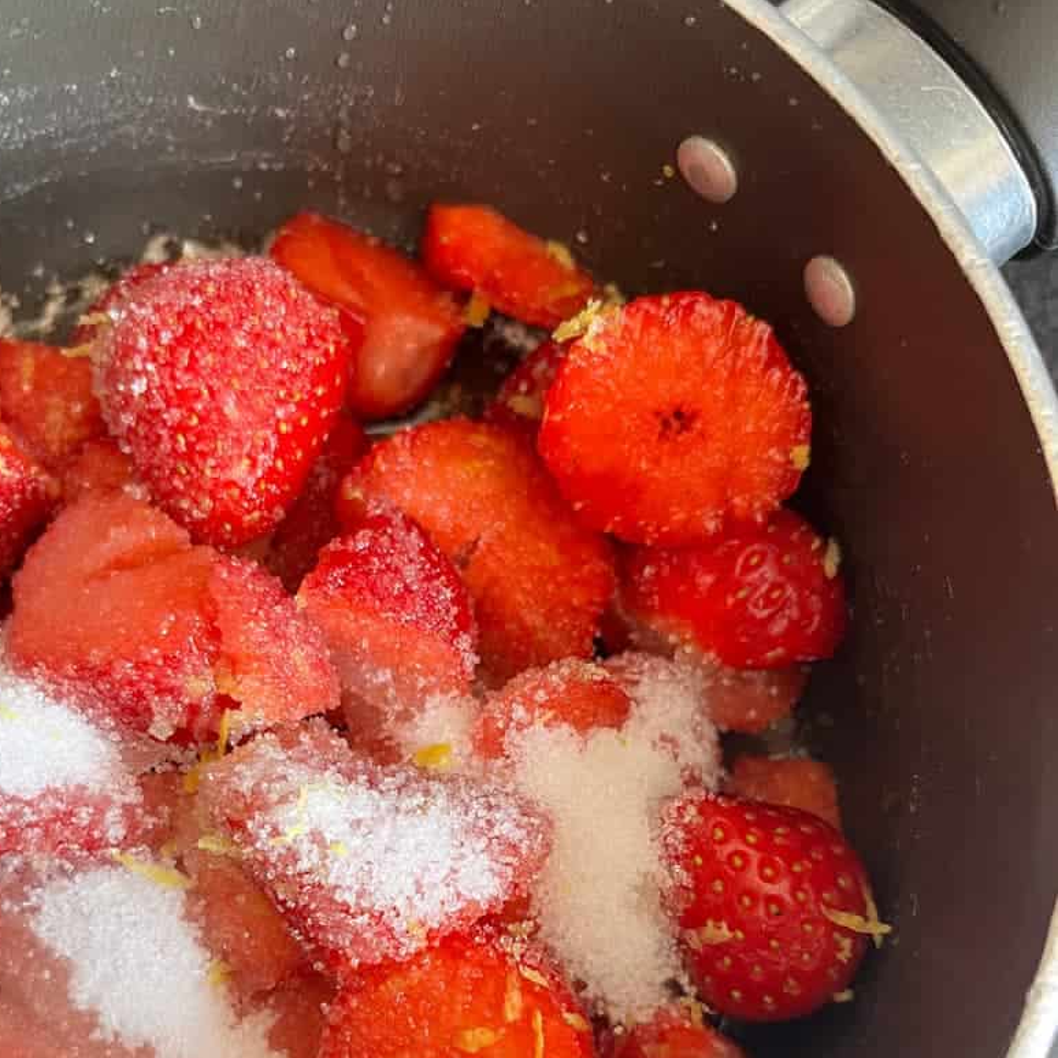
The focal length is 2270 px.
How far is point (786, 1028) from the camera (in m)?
0.267
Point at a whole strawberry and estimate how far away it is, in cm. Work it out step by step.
Location: (768, 905)
Edges: (702, 797), (826, 1002)
Span in the image = √((826 − 702)² + (1002 − 797)²) = 240 px
Real span ≈ 2.7 cm
Distance = focal length × real span / span in the image = 2270 × 2.7 / 240 = 25.5 cm
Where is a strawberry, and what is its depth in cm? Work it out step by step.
Location: (370, 845)
Edges: (210, 798), (524, 884)
Span in the image = √((524 − 210)² + (884 − 798)²) = 326 px
Real span ≈ 3.7 cm
Distance = focal length × real span / span in the image = 2270 × 3.7 / 326 = 25.8 cm
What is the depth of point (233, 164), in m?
0.285
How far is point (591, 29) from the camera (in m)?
0.255
